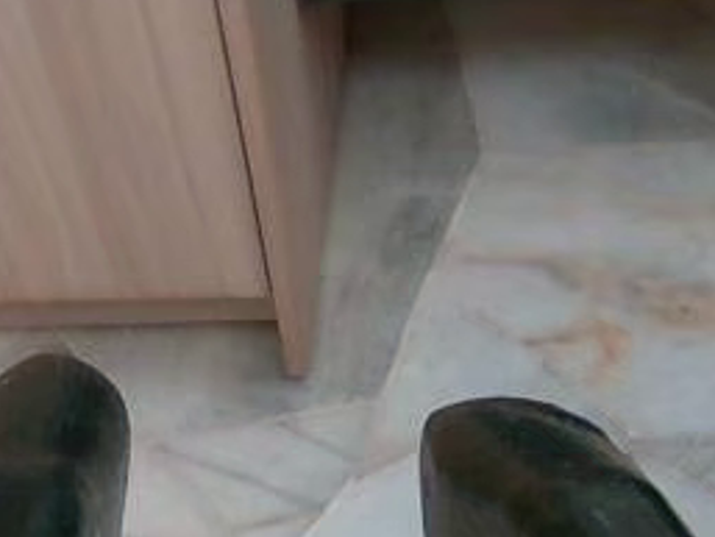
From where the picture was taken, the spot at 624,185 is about 98.3 centimeters away.
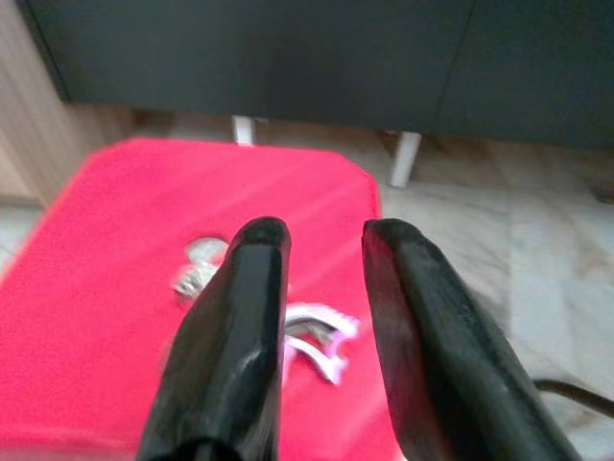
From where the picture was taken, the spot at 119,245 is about 28.4 centimeters away.
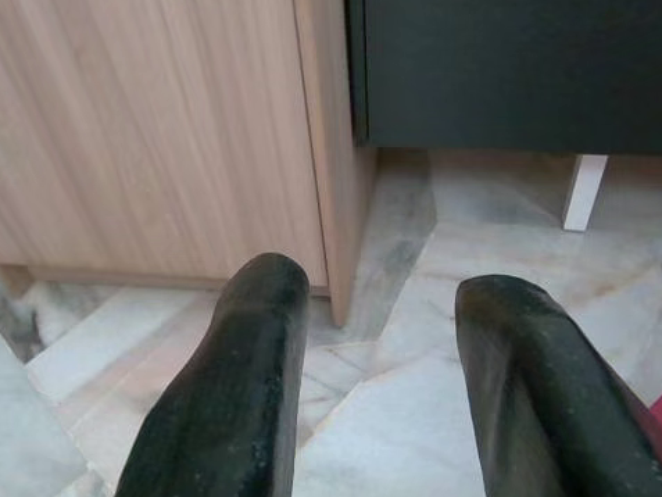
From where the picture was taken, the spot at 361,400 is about 76.2 centimeters away.
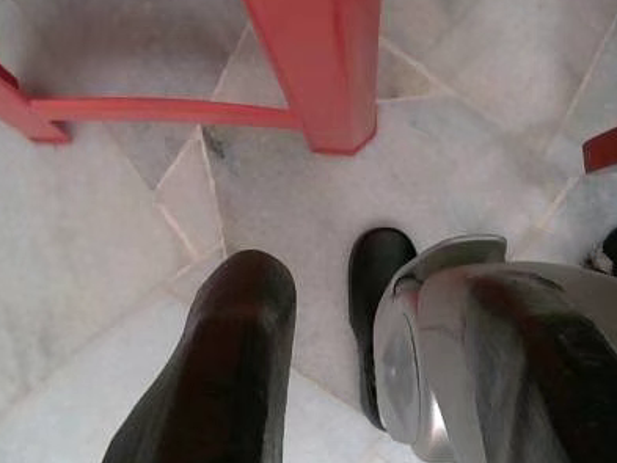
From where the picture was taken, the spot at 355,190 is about 63.0 centimeters away.
